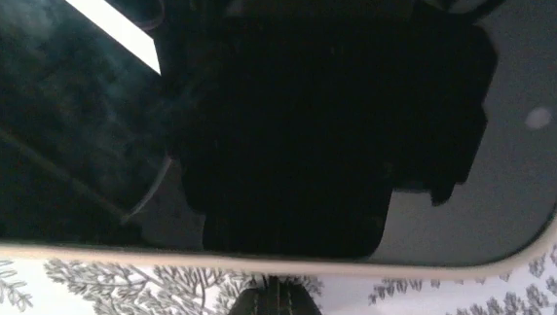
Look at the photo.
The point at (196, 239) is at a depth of 3.3 inches.
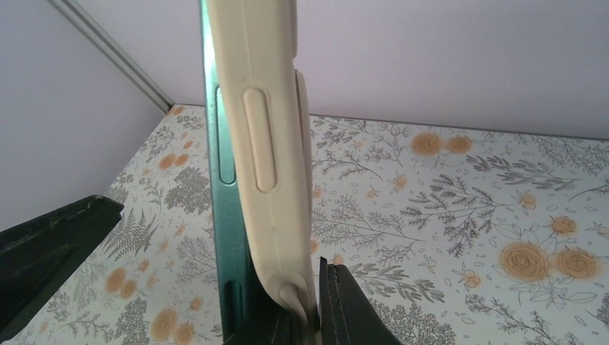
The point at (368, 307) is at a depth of 2.6 inches.
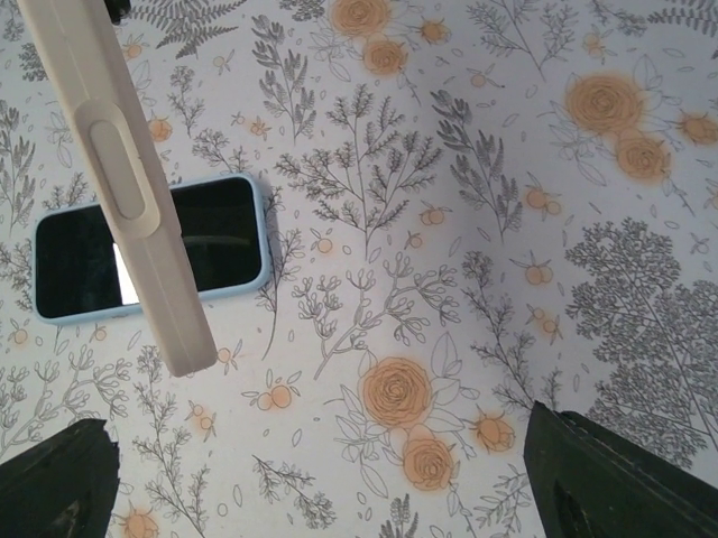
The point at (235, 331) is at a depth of 11.2 inches.
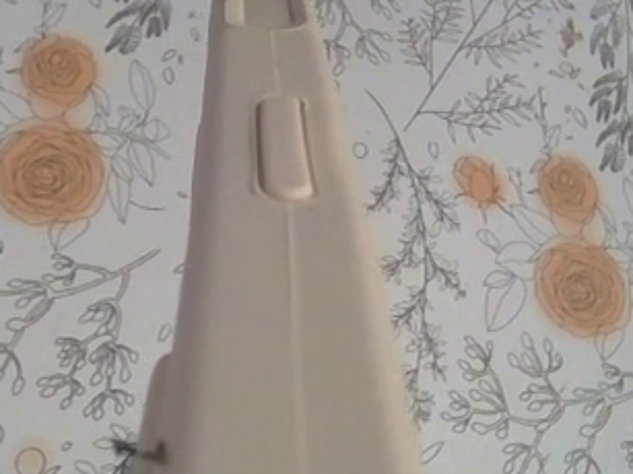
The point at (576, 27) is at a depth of 15.5 inches.
